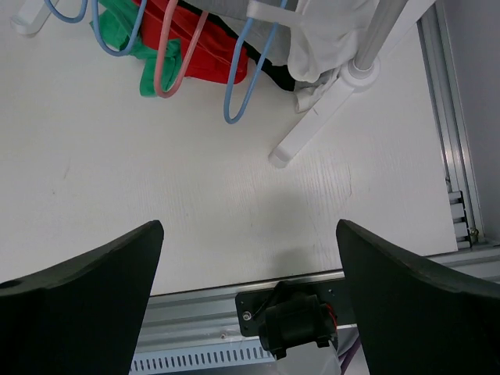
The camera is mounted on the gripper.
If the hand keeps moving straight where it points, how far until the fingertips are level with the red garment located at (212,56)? Approx. 369 millimetres.
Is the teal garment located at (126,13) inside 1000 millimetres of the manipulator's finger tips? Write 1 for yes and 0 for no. 1
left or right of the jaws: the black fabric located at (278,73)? Right.
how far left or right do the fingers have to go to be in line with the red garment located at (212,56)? 57 millimetres to the left.
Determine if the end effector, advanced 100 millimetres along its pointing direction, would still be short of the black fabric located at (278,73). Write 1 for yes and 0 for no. 1
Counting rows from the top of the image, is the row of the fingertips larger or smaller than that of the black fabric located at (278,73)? Larger.
